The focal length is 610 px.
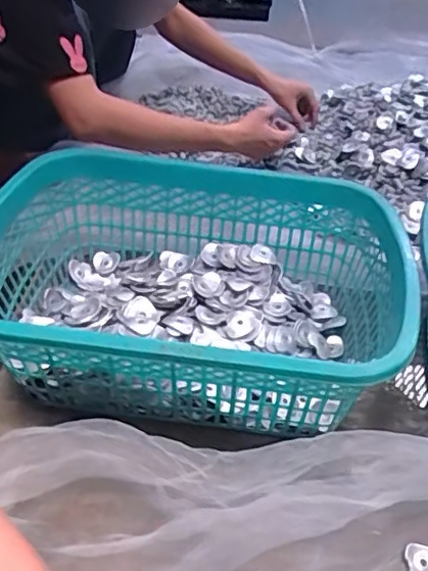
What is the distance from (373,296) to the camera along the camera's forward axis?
0.713 m

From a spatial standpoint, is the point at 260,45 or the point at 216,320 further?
the point at 260,45

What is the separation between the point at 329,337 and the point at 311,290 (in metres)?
0.089

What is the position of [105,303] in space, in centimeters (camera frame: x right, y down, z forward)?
(-12.4, 2.2, 70.5)

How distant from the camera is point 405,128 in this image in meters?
1.045

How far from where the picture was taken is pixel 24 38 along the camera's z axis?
89.9cm

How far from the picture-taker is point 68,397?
2.124 ft

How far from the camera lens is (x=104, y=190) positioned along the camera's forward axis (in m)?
0.803

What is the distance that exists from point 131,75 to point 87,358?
0.901 metres

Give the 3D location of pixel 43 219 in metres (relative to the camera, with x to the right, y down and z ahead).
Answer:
(-0.211, -0.081, 0.775)

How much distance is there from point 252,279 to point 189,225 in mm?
116

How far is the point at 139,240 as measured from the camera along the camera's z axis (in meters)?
0.835

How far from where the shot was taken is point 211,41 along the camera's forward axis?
4.042ft

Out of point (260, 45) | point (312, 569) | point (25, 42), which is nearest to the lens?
point (312, 569)

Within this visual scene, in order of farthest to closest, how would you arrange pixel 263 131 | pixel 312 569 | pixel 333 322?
1. pixel 263 131
2. pixel 333 322
3. pixel 312 569

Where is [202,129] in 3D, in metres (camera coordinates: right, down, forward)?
(-0.017, -0.243, 0.982)

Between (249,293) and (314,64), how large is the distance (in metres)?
0.898

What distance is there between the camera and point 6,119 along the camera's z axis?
1014 mm

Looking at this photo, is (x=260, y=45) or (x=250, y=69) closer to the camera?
(x=250, y=69)

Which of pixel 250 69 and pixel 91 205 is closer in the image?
pixel 91 205

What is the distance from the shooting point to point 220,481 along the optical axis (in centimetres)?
54.6

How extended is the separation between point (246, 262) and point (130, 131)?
1.009ft

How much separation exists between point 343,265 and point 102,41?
2.516 ft
